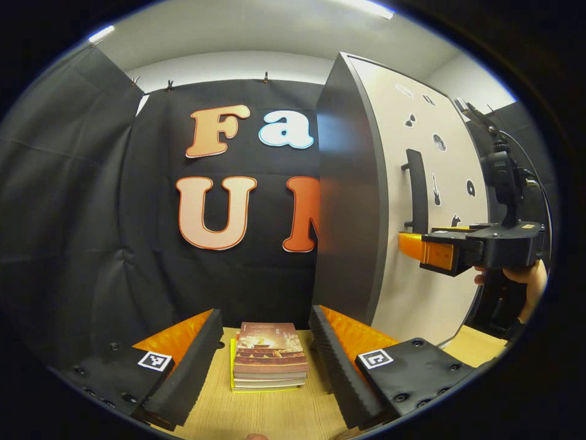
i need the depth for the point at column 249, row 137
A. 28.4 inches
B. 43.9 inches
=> A
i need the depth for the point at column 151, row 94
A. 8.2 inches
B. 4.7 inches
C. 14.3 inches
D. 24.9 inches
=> D
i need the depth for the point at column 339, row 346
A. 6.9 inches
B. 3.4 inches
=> B
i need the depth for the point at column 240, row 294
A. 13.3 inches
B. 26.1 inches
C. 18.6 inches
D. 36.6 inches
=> B
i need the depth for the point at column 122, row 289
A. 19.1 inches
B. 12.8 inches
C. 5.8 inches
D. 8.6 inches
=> A
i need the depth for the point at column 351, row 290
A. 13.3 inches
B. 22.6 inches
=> A
